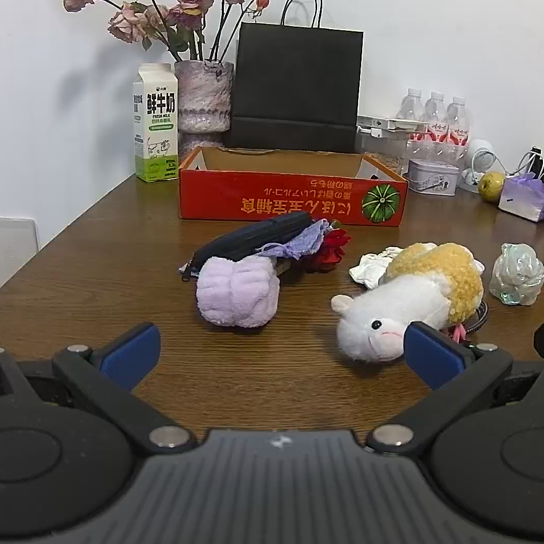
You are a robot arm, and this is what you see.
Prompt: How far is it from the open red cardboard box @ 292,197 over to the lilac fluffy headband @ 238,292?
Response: ~273 millimetres.

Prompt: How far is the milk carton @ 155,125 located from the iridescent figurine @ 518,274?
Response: ~647 millimetres.

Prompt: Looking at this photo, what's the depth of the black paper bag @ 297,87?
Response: ~735 millimetres.

